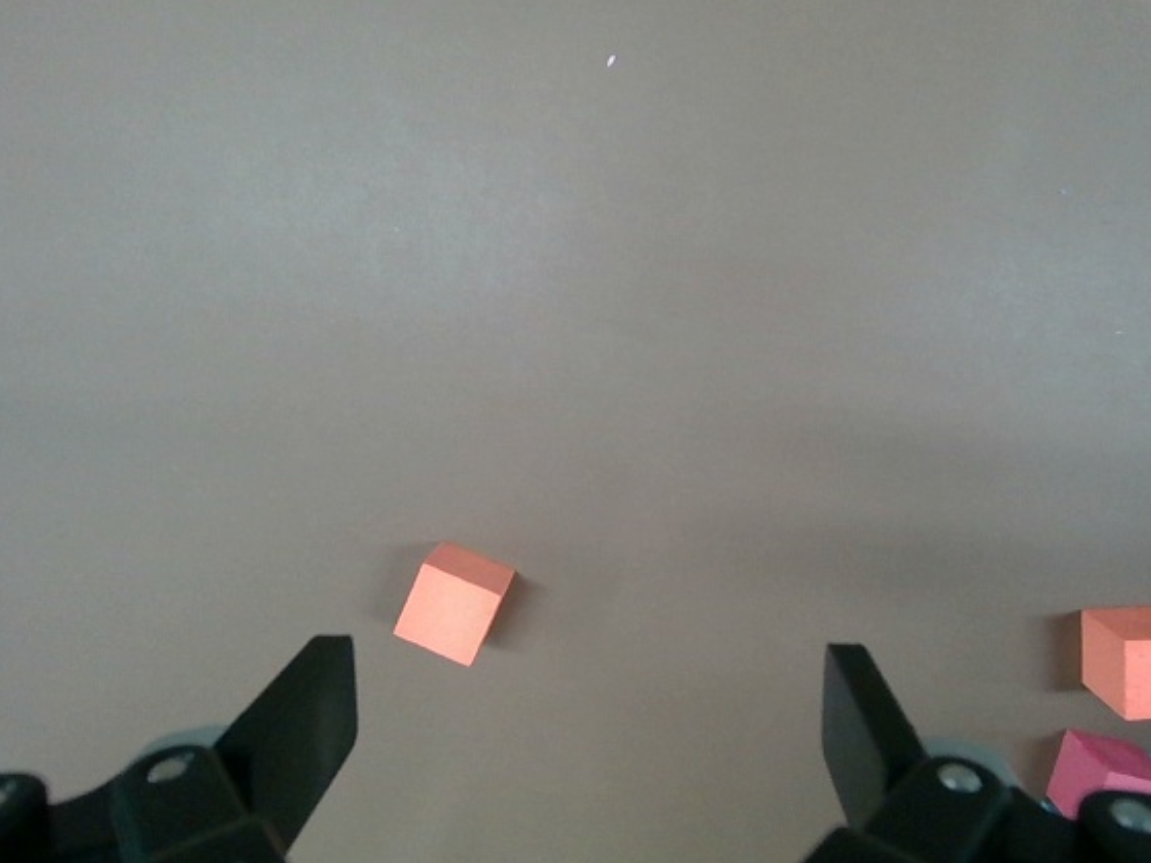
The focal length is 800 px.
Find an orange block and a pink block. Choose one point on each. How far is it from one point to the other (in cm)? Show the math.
Orange block: at (458, 592), depth: about 58.1 cm
Pink block: at (1094, 761), depth: about 60.8 cm
Offset across the image: about 50.1 cm
Depth offset = 60.8 - 58.1 = 2.7 cm
Total distance = sqrt(offset across the image^2 + depth offset^2) = sqrt(50.1^2 + 2.7^2) = 50.2 cm
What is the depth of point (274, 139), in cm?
60.8
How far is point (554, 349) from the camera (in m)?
0.62
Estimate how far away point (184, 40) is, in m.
0.60
